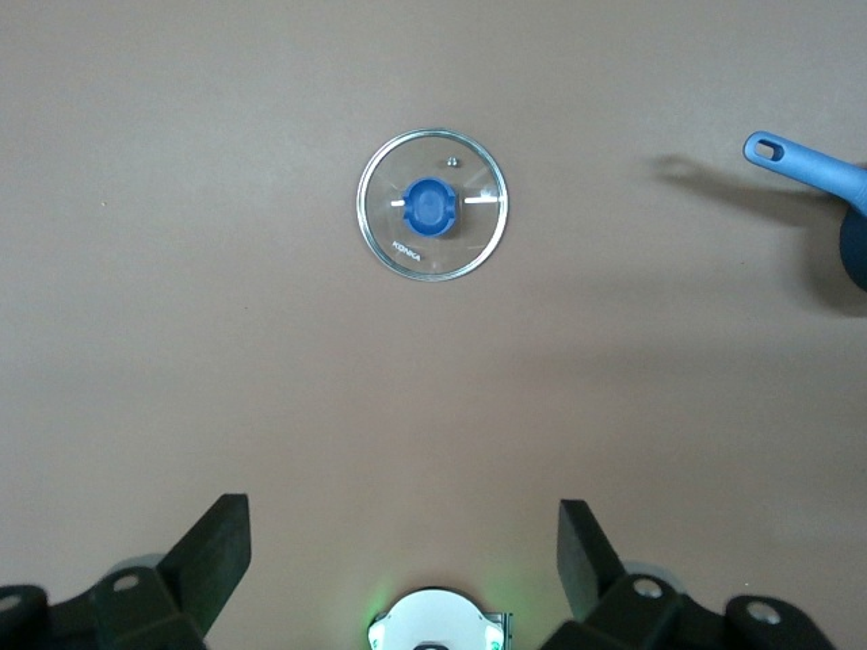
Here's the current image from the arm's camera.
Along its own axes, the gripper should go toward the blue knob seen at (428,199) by 0 millimetres right and 165 millimetres up.
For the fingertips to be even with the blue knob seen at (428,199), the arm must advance 402 millimetres.
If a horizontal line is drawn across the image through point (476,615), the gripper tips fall above it.
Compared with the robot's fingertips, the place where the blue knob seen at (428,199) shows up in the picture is higher.
